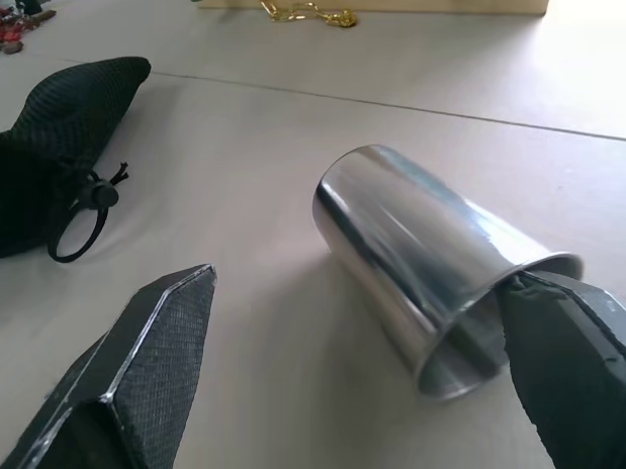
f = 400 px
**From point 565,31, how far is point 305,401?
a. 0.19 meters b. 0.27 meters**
b

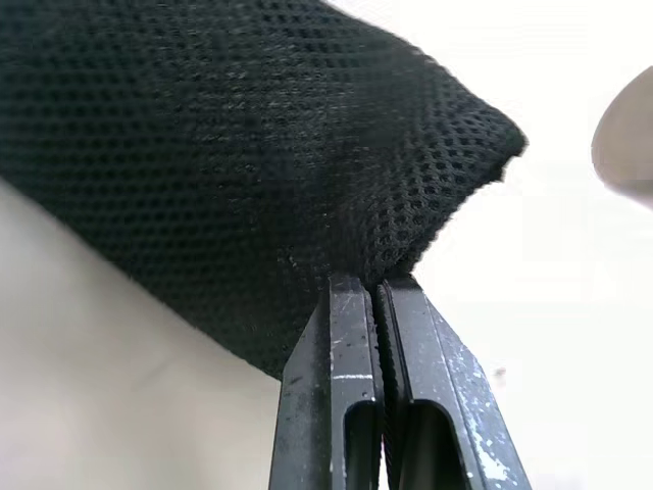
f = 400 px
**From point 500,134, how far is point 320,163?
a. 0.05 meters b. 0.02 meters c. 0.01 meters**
a

